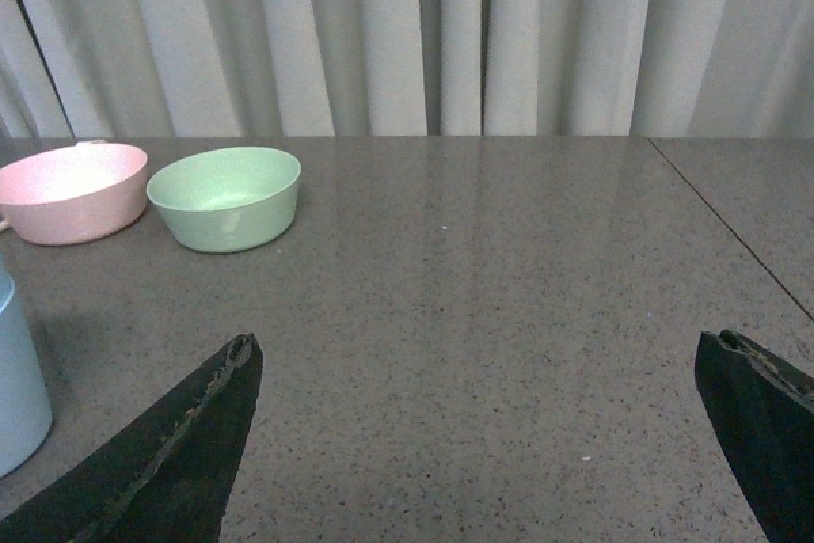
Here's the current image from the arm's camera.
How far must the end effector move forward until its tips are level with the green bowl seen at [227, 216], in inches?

It's 10.3in.

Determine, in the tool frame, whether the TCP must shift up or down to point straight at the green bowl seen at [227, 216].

You'd move down.

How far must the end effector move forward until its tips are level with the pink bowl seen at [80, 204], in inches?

It's 11.1in.

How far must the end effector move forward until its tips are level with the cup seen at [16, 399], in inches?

It's 3.7in.

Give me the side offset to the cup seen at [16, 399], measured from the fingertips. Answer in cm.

Looks like 19.2cm to the left.

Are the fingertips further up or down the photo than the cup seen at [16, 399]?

The fingertips are further up in the photo.

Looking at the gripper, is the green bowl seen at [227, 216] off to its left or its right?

Going by the photo, left.

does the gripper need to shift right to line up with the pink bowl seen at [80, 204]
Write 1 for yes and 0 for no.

0

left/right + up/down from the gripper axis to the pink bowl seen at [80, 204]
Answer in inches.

Shift 10.5in to the left and 4.8in down.

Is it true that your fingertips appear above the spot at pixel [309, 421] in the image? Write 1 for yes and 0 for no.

1.

